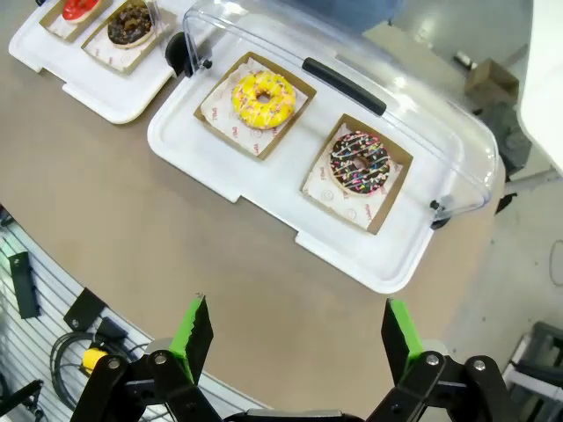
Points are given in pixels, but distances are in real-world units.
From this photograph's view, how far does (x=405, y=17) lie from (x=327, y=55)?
1.680 metres

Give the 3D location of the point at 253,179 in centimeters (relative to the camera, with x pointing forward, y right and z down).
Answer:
(46.8, -4.2, -5.8)

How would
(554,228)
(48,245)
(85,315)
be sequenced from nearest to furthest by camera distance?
1. (48,245)
2. (85,315)
3. (554,228)

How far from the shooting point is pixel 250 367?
44.7 cm

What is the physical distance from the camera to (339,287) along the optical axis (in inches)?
18.52

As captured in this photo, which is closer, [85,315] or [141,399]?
[141,399]

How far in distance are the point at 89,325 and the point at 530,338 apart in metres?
2.189

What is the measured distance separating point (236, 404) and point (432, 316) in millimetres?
424

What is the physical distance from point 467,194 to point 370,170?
0.173 metres

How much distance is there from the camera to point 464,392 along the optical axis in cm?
8.0

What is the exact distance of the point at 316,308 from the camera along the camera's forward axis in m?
0.464

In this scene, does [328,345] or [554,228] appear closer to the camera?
[328,345]

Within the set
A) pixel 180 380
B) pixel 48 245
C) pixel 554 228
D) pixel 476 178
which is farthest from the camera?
pixel 554 228

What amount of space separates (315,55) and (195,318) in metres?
0.282

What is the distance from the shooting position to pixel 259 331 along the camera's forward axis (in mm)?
453

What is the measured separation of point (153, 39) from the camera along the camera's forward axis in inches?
18.23

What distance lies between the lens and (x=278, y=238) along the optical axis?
469 mm

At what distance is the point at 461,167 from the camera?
30.4cm

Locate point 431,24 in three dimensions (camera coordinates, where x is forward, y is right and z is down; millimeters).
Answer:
(1500, 891, -1162)

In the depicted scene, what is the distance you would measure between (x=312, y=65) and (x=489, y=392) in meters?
0.296

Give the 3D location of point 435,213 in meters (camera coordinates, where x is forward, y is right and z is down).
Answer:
(0.458, 0.238, -0.009)

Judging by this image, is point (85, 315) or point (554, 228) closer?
point (85, 315)

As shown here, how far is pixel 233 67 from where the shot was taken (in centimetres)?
45.3
